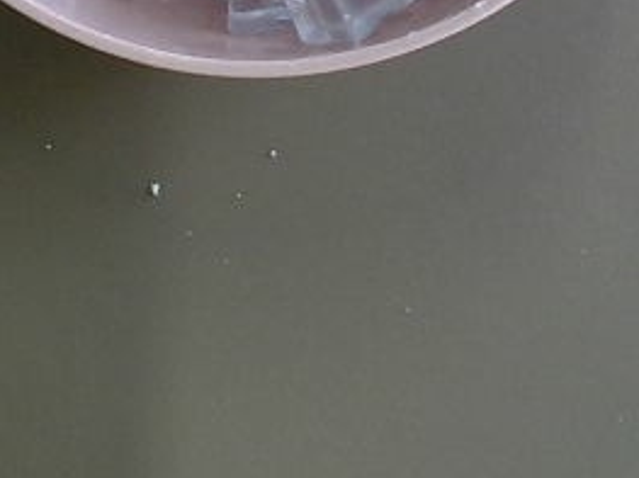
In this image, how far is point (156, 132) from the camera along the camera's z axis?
0.339 m

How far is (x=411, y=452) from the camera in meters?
0.352

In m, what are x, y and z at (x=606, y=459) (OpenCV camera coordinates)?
(0.086, 0.067, 0.354)

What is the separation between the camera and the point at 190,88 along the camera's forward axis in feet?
1.109

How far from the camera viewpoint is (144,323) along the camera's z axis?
34.5 cm

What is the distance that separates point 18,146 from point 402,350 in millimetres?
133

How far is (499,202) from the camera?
0.344 m

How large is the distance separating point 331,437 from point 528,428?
2.35 inches

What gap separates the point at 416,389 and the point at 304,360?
0.035 metres

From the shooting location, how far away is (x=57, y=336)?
1.133 feet

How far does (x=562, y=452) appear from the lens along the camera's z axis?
0.353m

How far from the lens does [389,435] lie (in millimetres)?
351

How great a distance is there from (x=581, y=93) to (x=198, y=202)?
120 mm

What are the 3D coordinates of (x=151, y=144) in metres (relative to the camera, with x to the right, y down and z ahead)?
(-0.051, -0.029, 0.340)

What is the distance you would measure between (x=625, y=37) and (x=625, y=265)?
0.068 meters

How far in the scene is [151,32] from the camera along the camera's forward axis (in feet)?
0.853

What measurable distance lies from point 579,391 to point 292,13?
0.512 feet

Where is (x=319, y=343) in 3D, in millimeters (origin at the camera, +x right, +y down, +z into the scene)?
(0, 32, 348)
